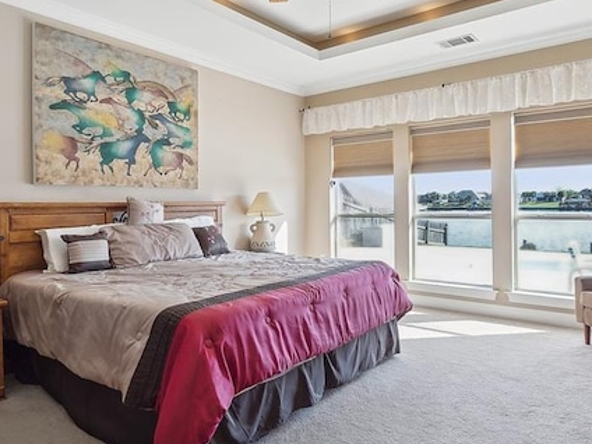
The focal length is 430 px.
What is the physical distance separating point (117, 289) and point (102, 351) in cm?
39

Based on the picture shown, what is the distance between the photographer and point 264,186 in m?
5.52

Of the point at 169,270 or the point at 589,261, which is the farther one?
the point at 589,261

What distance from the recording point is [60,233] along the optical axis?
3325 mm

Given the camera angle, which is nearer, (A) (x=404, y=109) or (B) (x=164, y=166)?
(B) (x=164, y=166)

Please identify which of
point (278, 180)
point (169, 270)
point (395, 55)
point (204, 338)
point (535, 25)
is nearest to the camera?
point (204, 338)

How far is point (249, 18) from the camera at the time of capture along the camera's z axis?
388cm

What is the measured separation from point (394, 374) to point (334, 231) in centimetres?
302

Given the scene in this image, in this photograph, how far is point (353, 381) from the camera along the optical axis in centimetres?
308

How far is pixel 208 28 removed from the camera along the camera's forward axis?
391cm

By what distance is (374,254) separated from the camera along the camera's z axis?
19.0 ft

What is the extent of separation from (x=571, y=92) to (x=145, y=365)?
435cm

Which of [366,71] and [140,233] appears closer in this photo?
[140,233]

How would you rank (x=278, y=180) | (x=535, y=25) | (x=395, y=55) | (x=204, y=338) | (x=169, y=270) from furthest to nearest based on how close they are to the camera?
(x=278, y=180)
(x=395, y=55)
(x=535, y=25)
(x=169, y=270)
(x=204, y=338)

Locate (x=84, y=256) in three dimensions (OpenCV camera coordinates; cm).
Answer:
(-157, 25, 319)

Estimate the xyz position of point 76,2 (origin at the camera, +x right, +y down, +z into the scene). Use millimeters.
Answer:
(-1788, -1791, 3391)

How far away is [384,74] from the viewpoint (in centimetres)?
523

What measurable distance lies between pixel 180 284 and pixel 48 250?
50.2 inches

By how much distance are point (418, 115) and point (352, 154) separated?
3.59 ft

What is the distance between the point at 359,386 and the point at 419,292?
2485 mm

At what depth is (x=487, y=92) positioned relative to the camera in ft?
14.9

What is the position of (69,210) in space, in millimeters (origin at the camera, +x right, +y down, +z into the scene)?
(-1900, -105, 3584)

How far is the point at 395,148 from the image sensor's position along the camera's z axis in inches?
210
